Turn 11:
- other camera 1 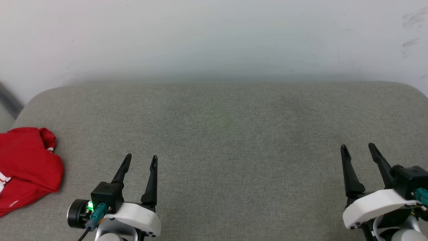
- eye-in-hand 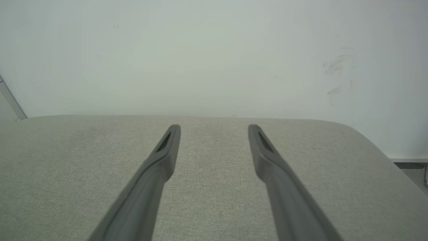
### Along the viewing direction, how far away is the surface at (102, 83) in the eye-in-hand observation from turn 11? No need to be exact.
Approx. 67 centimetres

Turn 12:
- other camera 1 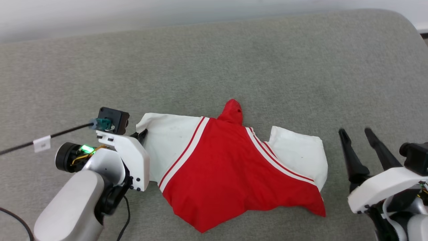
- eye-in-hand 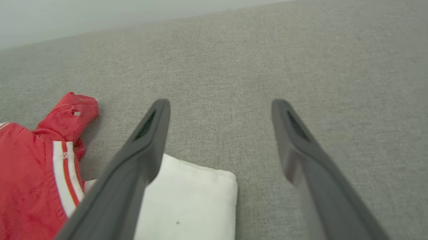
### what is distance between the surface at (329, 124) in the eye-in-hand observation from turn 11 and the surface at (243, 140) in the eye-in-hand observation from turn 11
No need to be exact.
Approx. 28 centimetres

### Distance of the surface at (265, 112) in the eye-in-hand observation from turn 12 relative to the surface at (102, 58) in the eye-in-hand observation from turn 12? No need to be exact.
Approx. 26 centimetres

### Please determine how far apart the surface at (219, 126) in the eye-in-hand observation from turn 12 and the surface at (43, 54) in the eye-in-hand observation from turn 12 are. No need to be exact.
Approx. 36 centimetres

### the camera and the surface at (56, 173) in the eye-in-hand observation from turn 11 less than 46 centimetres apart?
Yes

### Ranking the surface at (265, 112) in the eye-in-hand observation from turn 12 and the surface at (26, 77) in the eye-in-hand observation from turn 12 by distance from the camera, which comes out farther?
The surface at (26, 77) in the eye-in-hand observation from turn 12

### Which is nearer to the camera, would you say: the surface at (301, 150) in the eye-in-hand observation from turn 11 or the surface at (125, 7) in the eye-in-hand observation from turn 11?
The surface at (301, 150) in the eye-in-hand observation from turn 11

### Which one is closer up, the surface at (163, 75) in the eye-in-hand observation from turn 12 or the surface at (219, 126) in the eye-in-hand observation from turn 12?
The surface at (219, 126) in the eye-in-hand observation from turn 12

